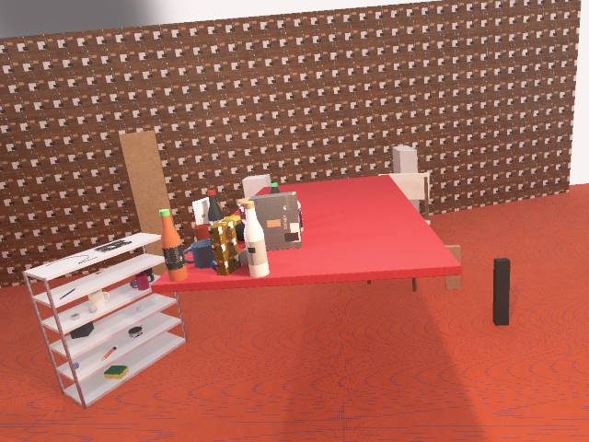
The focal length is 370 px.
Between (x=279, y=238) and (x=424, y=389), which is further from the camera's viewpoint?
(x=424, y=389)

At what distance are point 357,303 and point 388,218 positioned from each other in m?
1.350

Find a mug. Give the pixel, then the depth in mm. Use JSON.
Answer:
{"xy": [201, 254], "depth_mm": 1265}

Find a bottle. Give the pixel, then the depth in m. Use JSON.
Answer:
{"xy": [255, 243], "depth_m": 1.114}

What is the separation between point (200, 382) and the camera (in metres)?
2.117

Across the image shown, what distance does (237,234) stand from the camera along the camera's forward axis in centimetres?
150.0

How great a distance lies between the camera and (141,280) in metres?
2.299

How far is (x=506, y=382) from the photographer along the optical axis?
1.829 meters

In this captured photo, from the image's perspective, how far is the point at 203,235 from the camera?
4.525ft

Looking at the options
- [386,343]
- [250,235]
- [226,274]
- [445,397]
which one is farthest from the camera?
[386,343]

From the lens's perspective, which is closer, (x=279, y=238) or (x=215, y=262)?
(x=215, y=262)

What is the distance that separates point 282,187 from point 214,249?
1.621 m

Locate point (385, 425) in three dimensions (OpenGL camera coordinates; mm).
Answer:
(408, -921, -1666)

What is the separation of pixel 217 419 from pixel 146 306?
37.46 inches

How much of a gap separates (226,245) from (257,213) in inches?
8.07

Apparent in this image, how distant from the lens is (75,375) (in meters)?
1.965

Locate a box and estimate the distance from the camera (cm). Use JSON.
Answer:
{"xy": [279, 220], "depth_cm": 133.8}

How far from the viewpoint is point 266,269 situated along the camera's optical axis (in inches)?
45.22

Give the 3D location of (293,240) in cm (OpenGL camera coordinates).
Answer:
(-0.5, -7.2, -135.4)

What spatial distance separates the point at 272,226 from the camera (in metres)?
1.346
